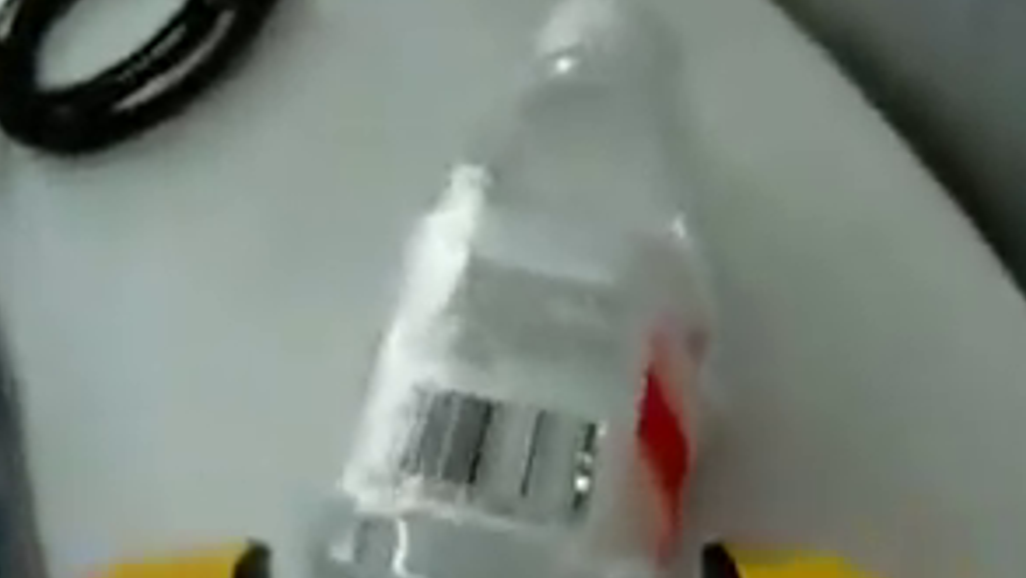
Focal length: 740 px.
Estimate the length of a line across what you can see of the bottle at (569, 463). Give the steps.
Physical span ≈ 4.8 cm
Opposite edges: (363, 418), (685, 489)
Apparent span = √((685 − 363)² + (489 − 418)²) = 330 px
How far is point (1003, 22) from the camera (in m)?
0.170
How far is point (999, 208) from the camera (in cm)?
18.3
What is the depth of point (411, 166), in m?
0.183
